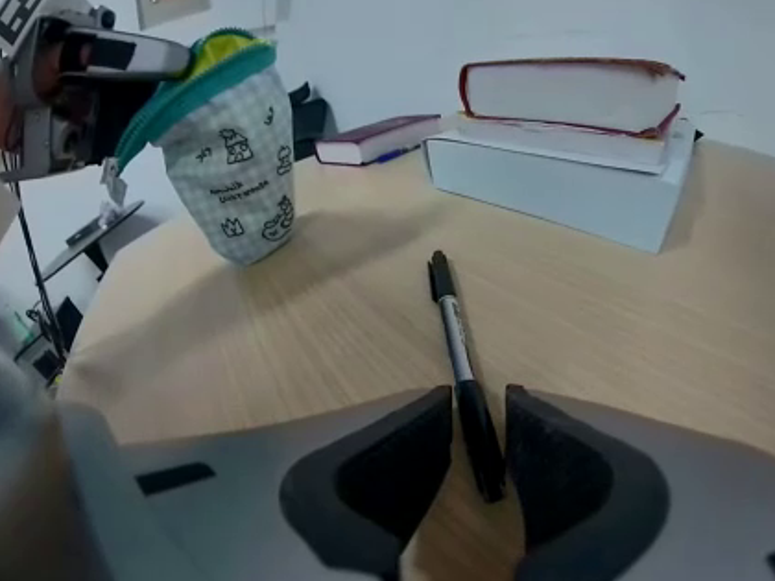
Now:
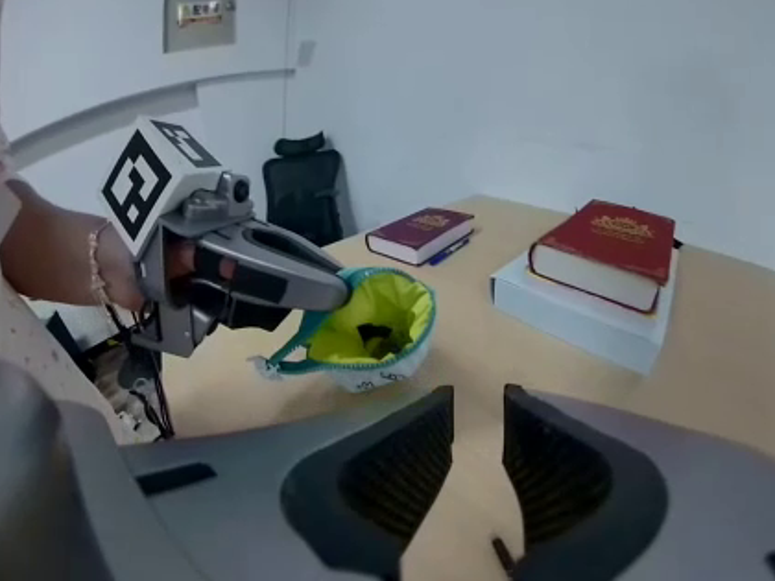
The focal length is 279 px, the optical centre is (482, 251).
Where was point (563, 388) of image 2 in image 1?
[508, 267]
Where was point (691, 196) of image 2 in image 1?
[707, 79]
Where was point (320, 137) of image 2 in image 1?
[305, 88]
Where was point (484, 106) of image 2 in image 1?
[458, 12]
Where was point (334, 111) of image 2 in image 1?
[317, 60]
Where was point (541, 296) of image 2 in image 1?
[490, 146]
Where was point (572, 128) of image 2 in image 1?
[557, 15]
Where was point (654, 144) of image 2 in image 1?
[655, 20]
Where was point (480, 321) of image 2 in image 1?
[412, 202]
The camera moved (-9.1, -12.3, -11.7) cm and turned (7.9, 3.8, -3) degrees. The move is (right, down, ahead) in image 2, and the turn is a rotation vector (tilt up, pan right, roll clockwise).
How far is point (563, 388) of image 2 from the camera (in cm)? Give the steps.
Same point in image 1: (508, 267)
Lens distortion: too large to triangulate
Depth ≈ 30.2 cm
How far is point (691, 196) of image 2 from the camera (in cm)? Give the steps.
Same point in image 1: (707, 79)
Lens distortion: too large to triangulate
Depth ≈ 61.4 cm
